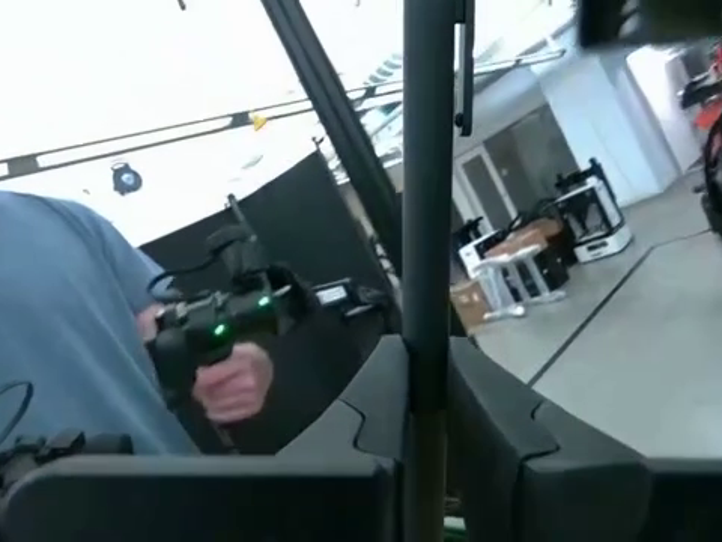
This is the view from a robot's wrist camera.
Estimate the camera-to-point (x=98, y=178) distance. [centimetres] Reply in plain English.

It's about 256.6 centimetres away.

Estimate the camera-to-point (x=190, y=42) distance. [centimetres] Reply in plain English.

It's about 291.1 centimetres away.

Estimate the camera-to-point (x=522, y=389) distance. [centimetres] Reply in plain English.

It's about 7.6 centimetres away.

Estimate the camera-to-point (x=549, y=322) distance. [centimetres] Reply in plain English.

It's about 391.8 centimetres away.

